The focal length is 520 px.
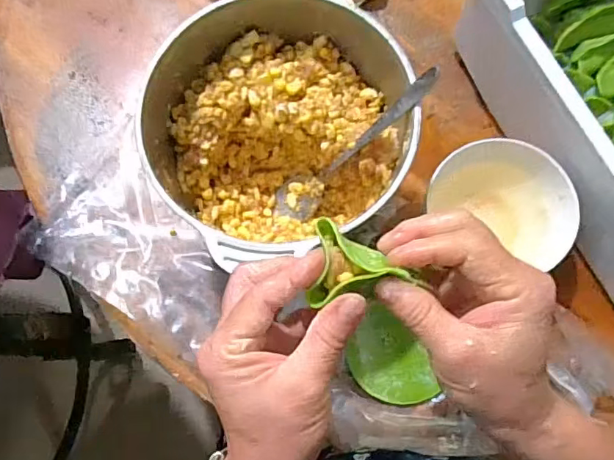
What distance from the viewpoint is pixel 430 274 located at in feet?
0.991

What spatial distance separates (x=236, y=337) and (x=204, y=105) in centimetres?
21.4

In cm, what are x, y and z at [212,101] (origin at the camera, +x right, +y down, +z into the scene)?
(-7.1, -9.4, 39.5)

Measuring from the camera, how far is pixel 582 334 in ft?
1.450

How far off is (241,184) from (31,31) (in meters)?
0.281

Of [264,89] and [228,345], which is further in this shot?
[264,89]

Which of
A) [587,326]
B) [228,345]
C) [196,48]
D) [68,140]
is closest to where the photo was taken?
[228,345]

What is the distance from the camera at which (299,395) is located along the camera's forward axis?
240mm

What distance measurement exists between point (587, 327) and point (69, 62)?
53.4 cm

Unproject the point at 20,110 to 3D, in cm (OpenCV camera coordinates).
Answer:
(-27.6, -11.3, 49.5)

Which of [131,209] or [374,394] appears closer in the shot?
[374,394]

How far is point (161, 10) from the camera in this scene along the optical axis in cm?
52.2

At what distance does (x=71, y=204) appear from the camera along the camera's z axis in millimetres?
462

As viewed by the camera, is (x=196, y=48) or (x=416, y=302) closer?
(x=416, y=302)

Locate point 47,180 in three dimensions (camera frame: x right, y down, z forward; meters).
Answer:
(-0.241, -0.045, 0.473)

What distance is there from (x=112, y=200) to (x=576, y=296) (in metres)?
0.414

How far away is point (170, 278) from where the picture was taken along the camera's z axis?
43.9 centimetres

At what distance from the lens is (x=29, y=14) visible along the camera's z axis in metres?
0.528

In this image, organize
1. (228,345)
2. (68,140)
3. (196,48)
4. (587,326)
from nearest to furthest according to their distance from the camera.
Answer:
1. (228,345)
2. (196,48)
3. (587,326)
4. (68,140)

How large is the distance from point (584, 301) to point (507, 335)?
0.804 ft

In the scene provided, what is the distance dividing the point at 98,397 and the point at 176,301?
2.199 feet

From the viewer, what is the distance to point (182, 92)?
403 mm

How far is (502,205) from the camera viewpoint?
1.548 ft
